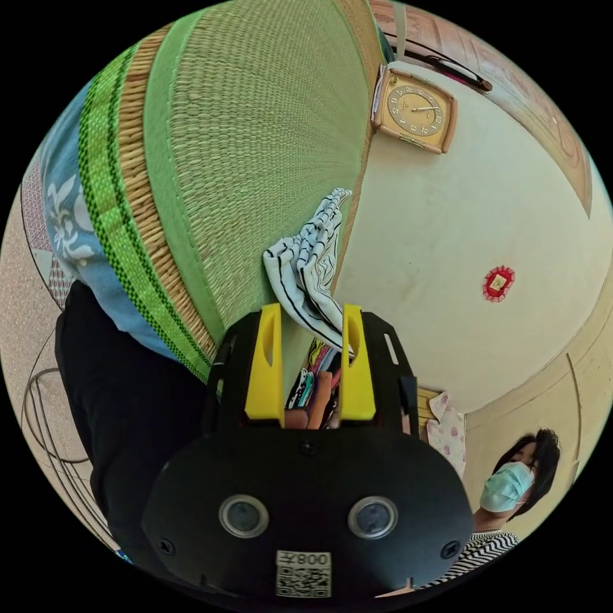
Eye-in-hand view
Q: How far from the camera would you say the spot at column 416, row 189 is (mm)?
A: 930 mm.
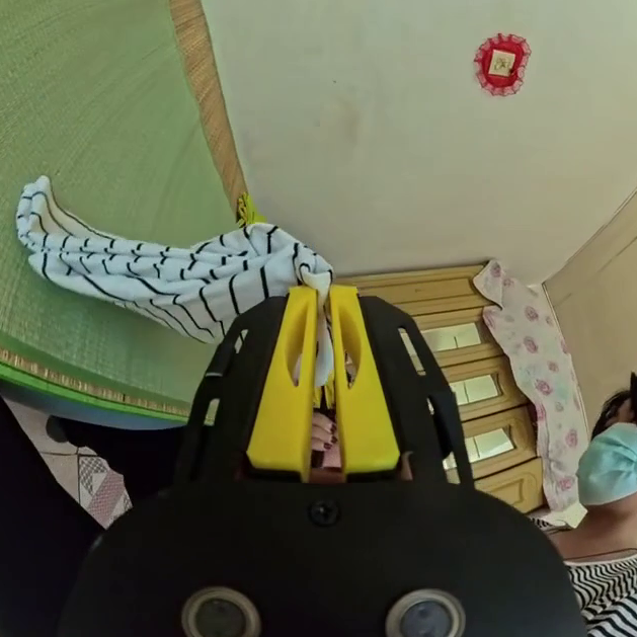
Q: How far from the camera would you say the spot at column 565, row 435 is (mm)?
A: 1820 mm.
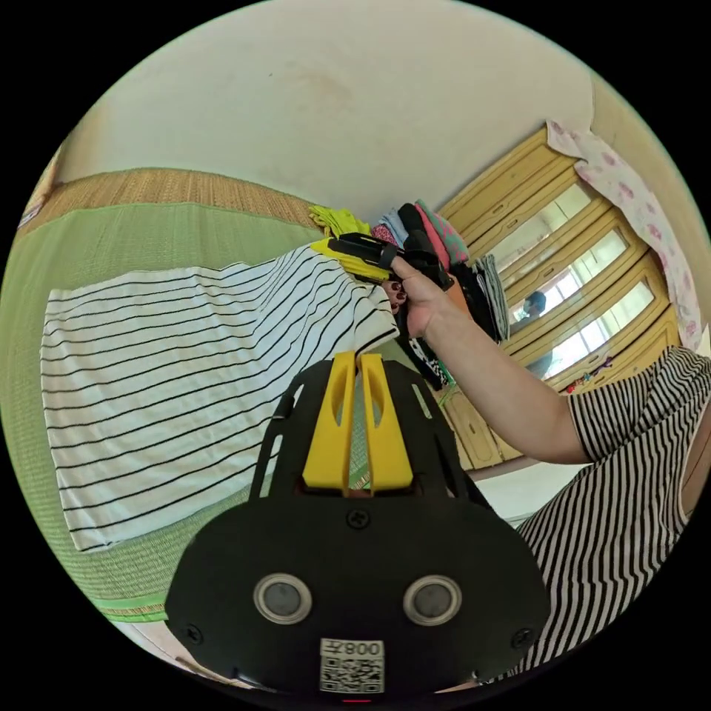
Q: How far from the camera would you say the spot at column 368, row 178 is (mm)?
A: 1020 mm.
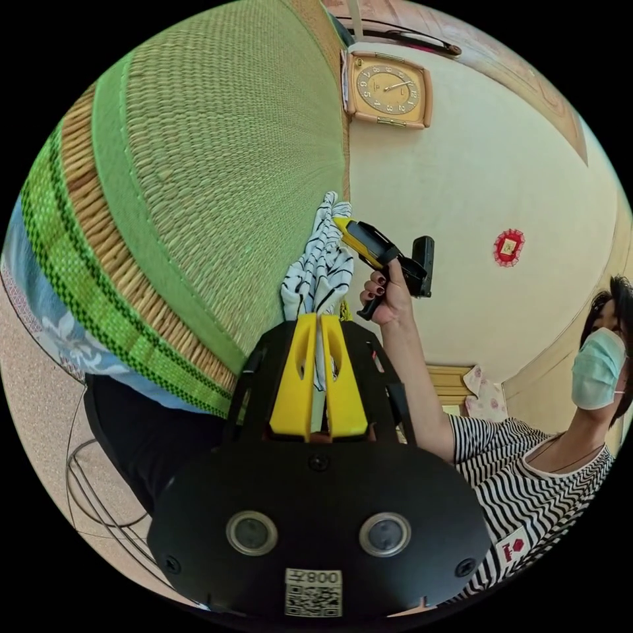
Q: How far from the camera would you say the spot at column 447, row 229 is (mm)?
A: 1096 mm.
